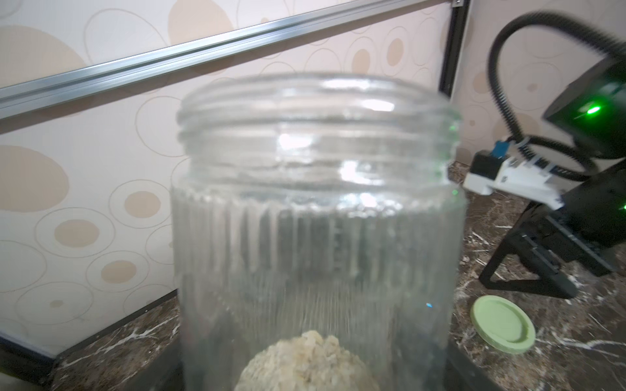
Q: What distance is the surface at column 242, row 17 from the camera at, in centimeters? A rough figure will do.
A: 38
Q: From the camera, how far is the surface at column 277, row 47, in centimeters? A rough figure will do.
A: 43
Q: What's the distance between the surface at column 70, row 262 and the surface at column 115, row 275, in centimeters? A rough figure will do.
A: 8
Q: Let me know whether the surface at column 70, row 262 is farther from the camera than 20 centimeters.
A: yes
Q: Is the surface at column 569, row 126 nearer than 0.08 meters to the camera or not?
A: no
